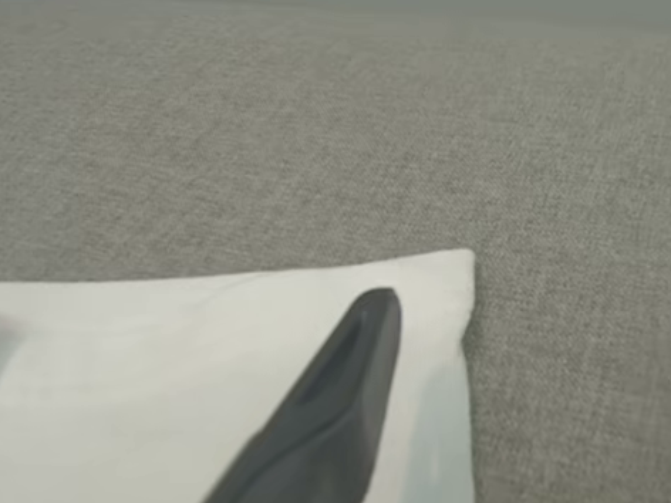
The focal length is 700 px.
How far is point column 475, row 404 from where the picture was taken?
14.5 cm
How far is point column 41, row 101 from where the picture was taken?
28.5 cm
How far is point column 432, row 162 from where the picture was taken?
19.6 cm
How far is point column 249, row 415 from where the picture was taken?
15.6 cm
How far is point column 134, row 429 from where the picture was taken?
16.8 cm
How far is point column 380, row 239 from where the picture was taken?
18.2 cm
